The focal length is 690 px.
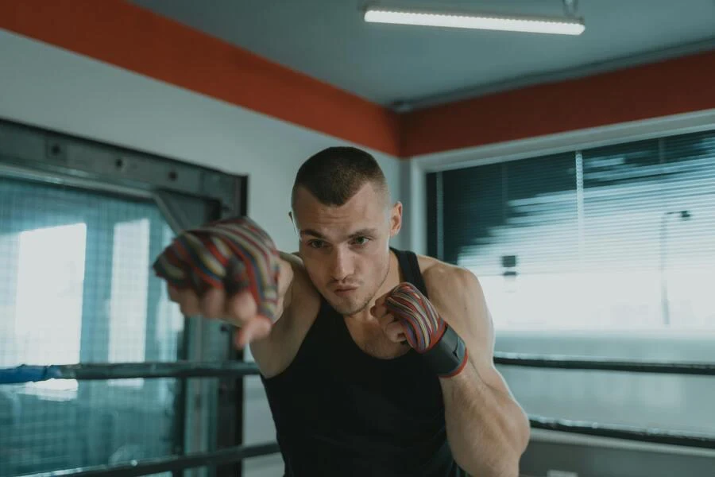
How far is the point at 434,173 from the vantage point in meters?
5.02

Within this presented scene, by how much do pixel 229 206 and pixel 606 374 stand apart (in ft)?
7.66

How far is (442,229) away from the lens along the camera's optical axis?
4.96m

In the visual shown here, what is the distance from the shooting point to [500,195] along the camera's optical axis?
4648 mm

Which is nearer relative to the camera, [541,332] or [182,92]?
[182,92]

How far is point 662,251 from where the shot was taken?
3.91 meters

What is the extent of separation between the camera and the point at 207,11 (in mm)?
3371

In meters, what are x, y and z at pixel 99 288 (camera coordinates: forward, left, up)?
(2.94, 1.10, -0.21)

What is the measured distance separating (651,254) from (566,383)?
908 millimetres

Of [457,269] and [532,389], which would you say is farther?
[532,389]

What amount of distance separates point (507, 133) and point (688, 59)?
113cm

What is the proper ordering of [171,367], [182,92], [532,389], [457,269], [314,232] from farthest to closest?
[532,389]
[182,92]
[171,367]
[457,269]
[314,232]

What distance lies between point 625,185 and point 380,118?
172cm

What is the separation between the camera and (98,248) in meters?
2.95

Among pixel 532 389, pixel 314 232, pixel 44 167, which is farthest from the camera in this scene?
pixel 532 389

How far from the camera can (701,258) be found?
3.78 m

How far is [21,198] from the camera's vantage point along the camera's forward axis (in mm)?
2697

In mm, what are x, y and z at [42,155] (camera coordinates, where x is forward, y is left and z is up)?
(2762, 1265, 333)

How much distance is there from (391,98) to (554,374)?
2.12 m

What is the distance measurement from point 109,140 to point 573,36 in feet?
7.98

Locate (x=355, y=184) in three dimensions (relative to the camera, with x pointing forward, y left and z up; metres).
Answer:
(1.47, 0.00, 0.12)

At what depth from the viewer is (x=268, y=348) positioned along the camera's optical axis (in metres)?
1.58

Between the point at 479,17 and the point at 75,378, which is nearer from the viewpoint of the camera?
the point at 75,378
